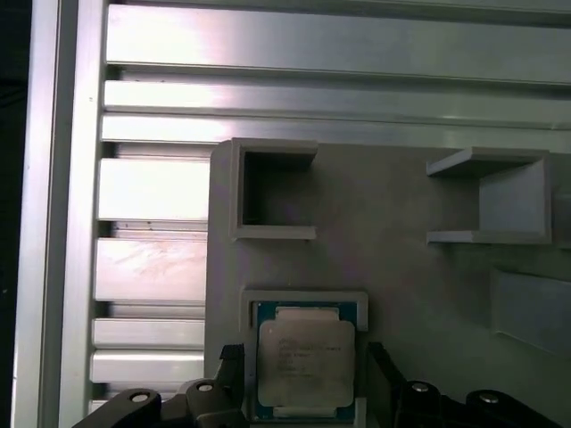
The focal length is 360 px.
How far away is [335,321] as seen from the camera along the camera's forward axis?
6.24 inches

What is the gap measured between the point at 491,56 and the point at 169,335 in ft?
0.732

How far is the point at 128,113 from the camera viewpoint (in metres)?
0.179

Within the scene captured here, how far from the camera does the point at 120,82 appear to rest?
0.180 metres

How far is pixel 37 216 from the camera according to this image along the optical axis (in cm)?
17.3

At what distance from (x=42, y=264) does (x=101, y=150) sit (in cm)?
6.3

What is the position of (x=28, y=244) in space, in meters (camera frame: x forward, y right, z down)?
(0.173, -0.126, 0.013)

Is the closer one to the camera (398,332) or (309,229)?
(309,229)

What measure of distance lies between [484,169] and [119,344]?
0.192m

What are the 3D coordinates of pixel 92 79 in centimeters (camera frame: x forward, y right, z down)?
(17.8, -9.7, -7.0)

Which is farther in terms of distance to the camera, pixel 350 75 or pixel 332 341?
pixel 350 75

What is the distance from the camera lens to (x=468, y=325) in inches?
6.90

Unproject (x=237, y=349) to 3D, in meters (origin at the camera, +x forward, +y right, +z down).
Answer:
(0.144, -0.019, 0.054)

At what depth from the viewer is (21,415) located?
169 millimetres

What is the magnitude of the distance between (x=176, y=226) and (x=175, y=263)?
0.018 meters

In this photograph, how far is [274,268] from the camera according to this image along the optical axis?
17.2 cm

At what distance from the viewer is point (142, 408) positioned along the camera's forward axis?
9.6 cm

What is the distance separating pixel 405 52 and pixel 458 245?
0.344 ft

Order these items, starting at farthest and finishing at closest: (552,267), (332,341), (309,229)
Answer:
(552,267) > (332,341) > (309,229)

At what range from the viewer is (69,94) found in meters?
0.178

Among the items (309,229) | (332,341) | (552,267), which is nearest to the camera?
(309,229)

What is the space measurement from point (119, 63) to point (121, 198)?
0.227 ft
